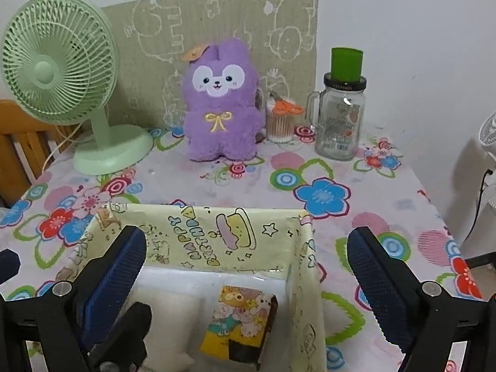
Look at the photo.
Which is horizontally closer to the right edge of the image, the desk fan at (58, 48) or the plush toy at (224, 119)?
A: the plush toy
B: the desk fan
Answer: A
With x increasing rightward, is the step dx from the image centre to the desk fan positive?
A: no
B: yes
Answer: A
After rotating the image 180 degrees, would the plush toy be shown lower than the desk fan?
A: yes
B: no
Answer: B
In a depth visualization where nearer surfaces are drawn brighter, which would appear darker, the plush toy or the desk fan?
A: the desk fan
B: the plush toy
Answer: B
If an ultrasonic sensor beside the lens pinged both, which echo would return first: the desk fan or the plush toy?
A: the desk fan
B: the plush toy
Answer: A
